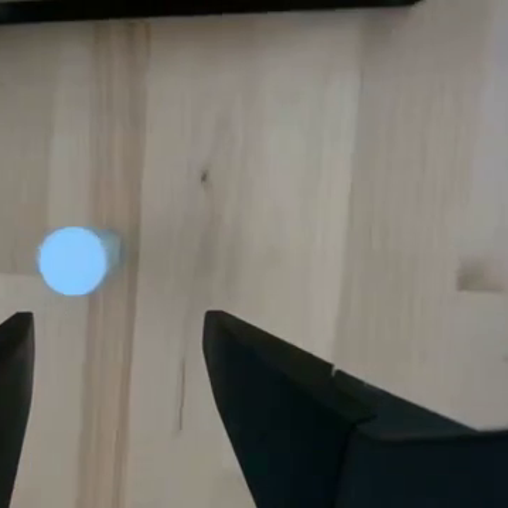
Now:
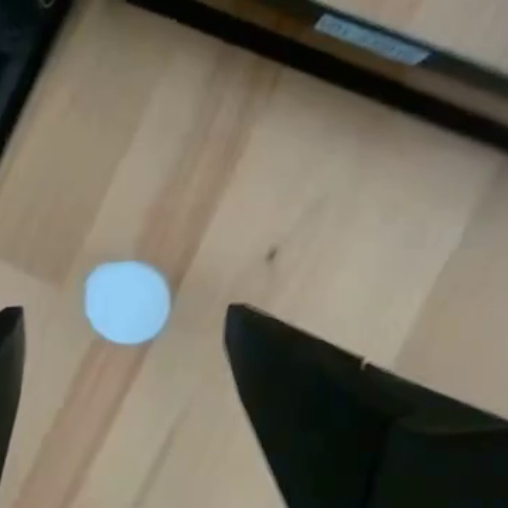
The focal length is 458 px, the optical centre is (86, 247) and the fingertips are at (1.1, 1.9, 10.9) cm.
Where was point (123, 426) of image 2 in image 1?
[141, 367]
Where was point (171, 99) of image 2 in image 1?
[72, 85]
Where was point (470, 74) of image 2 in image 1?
out of view
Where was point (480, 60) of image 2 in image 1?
out of view
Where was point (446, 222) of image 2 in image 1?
[340, 92]
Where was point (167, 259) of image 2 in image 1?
[120, 218]
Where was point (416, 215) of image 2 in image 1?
[312, 96]
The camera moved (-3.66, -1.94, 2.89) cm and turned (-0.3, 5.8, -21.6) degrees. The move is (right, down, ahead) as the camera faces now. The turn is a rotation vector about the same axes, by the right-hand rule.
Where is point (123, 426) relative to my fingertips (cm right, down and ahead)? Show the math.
Same point in image 1: (141, 367)
Lens distortion: small
Corrected for the turn = (141, 367) rotated by (0.3, -5.8, 21.6) degrees = (48, 367)
Shift in x = 48 − 123 = -75 px
Pixels from centre = 48 − 86 = -38 px
Depth = (focal length × move right − pixels from centre × move ahead) ÷ shift = (458 × (-3.66) − (-38) × 2.89) ÷ (-75) = (-1676.28 − (-109.82)) ÷ (-75) = -1566.46 ÷ (-75) = 20.9 cm
Right of the camera = (x − centre x) × depth ÷ focal length = (123 − 86) × 20.9 ÷ 458 = 1.7 cm
Down from the camera = (y − centre y) × depth ÷ focal length = (426 − 247) × 20.9 ÷ 458 = 8.2 cm
From the fingertips = (right, down, depth) − fingertips = (1.7, 8.2, 20.9) − (1.1, 1.9, 10.9) = (0.6, 6.3, 10.0) cm
Between the fingers? no
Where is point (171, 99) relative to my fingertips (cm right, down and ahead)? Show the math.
Same point in image 1: (72, 85)
Lens distortion: small
Corrected for the turn = (72, 85) rotated by (0.3, -5.8, 21.6) degrees = (88, 80)
Shift in x = 88 − 171 = -83 px
Pixels from centre = 88 − 86 = 2 px
Depth = (focal length × move right − pixels from centre × move ahead) ÷ shift = (458 × (-3.66) − 2 × 2.89) ÷ (-83) = (-1676.28 − 5.78) ÷ (-83) = -1682.06 ÷ (-83) = 20.3 cm
Right of the camera = (x − centre x) × depth ÷ focal length = (171 − 86) × 20.3 ÷ 458 = 3.8 cm
Down from the camera = (y − centre y) × depth ÷ focal length = (99 − 247) × 20.3 ÷ 458 = -6.6 cm
From the fingertips = (right, down, depth) − fingertips = (3.8, -6.6, 20.3) − (1.1, 1.9, 10.9) = (2.7, -8.5, 9.4) cm
Between the fingers? no
